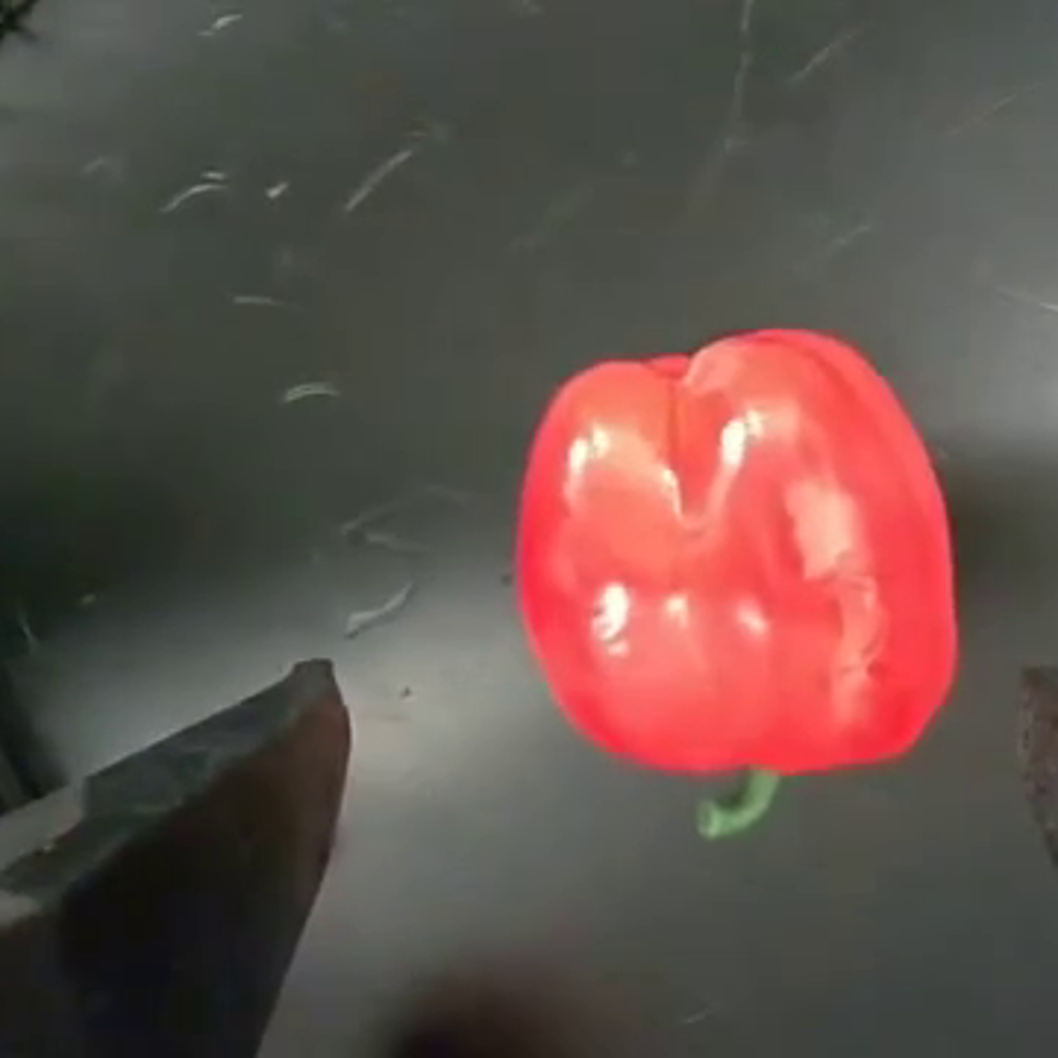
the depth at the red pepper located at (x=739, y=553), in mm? It's about 150 mm away.
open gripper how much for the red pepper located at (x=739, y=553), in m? roughly 0.073 m
